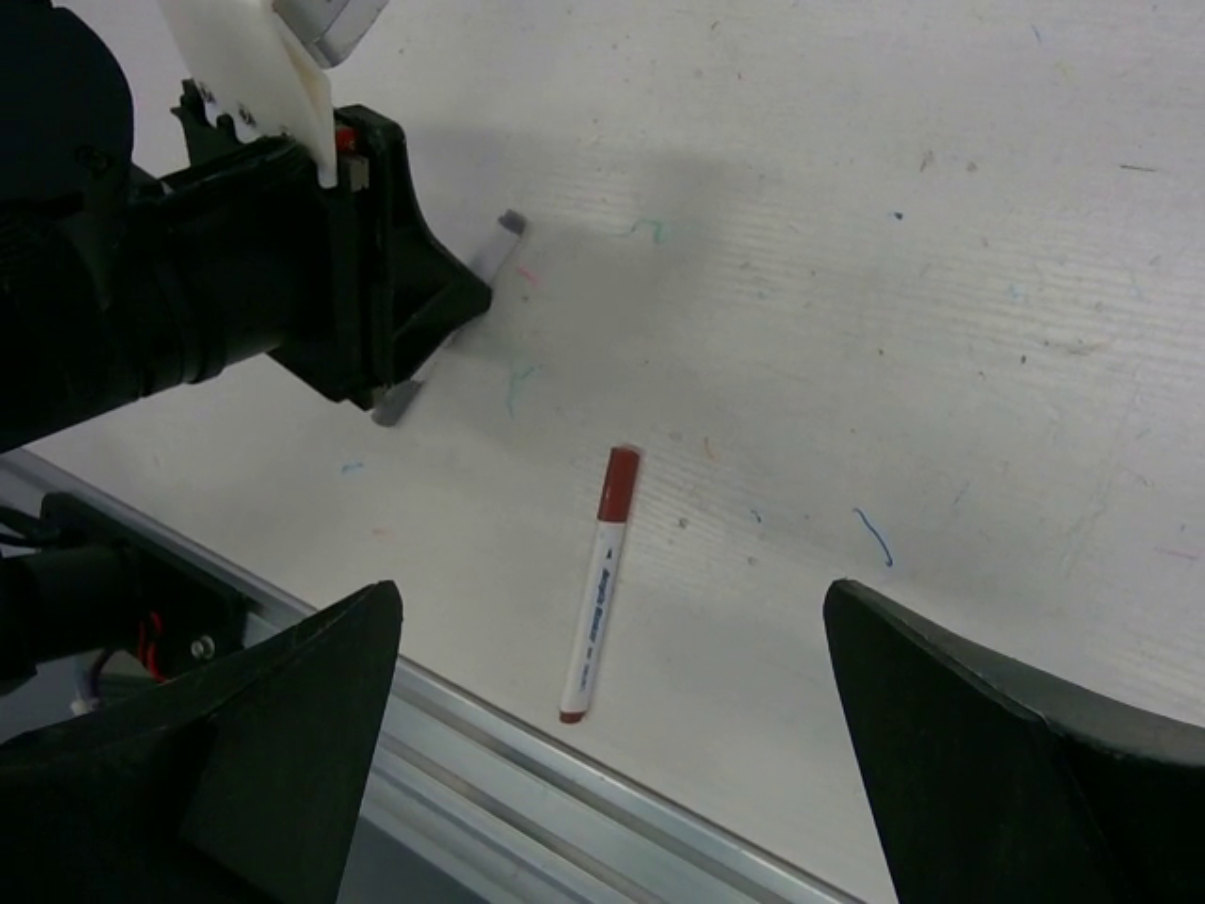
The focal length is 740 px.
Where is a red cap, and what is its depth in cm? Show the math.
Pixel: (626, 460)
Opposite edges: (611, 523), (627, 447)
Size in pixels = sqrt((627 - 611)^2 + (523 - 447)^2) = 78 px
Real size: about 3.2 cm
Depth = focal length * real size / size in pixels = 740 * 3.2 / 78 = 30.4 cm
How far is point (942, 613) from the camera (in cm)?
26.0
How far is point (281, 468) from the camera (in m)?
0.407
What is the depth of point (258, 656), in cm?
10.5
